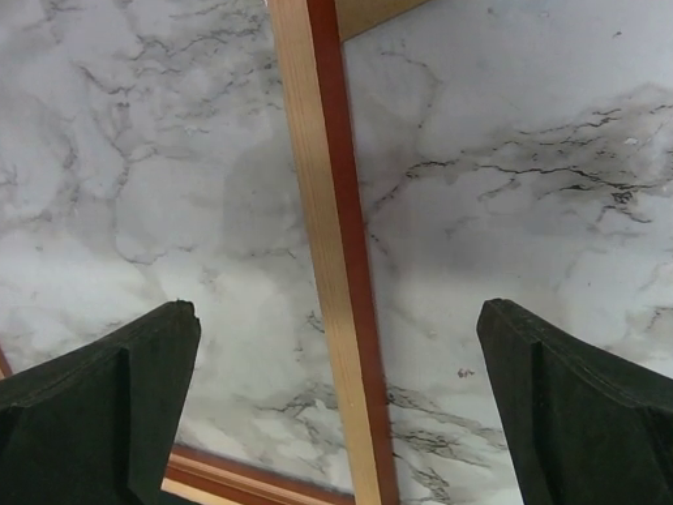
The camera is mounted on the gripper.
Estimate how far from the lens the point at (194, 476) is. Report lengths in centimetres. 32.3 cm
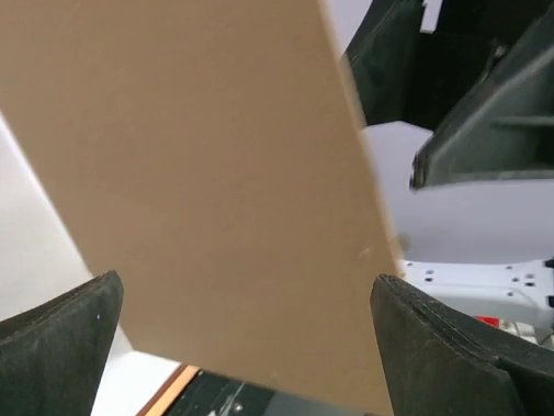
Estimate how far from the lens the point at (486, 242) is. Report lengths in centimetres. 79.5 cm
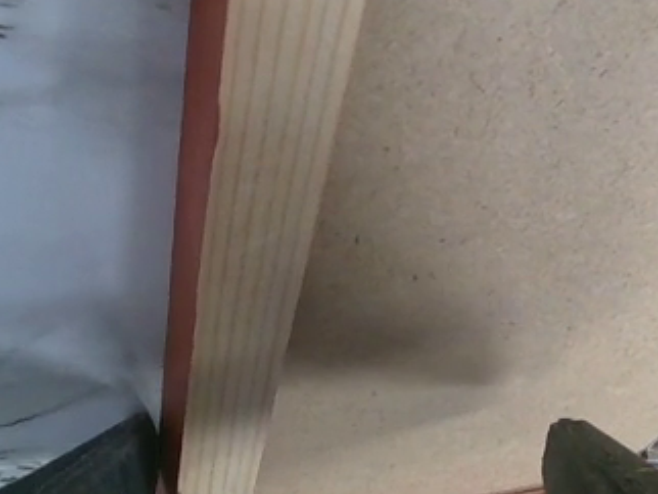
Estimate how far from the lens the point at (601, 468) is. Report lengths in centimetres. 10.9 cm
